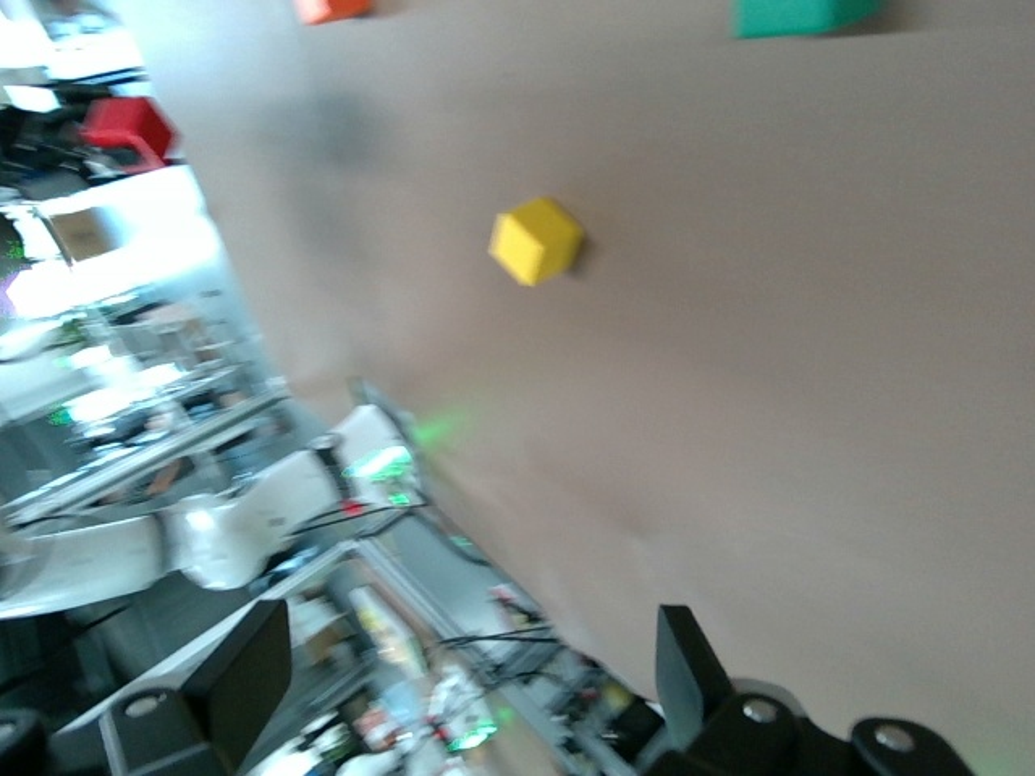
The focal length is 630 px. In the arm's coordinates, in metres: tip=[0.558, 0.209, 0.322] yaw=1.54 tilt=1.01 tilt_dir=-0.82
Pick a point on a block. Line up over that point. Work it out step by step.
Block: pixel (537, 238)
Going straight down, the gripper lands at: (962, 216)
Offset right in the picture ~ -0.274 m
Offset up in the picture ~ -0.111 m
Picture right, in the arm's axes = (cos(yaw), sin(yaw)) = (cos(1.54), sin(1.54)) = (0.031, 1.000)
Picture up, in the arm's axes = (-sin(yaw), cos(yaw)) = (-1.000, 0.031)
Move = offset right * picture right + offset up * picture up = -0.274 * (0.031, 1.000) + (-0.111) * (-1.000, 0.031) = (0.103, -0.277) m
Target = tip + move = (0.558, 0.209) + (0.103, -0.277) = (0.661, -0.068) m
Length of the move = sqrt(0.103**2 + (-0.277)**2) = 0.296 m
Lined up before moving (within 0.02 m)? 0.296 >= 0.02, so no
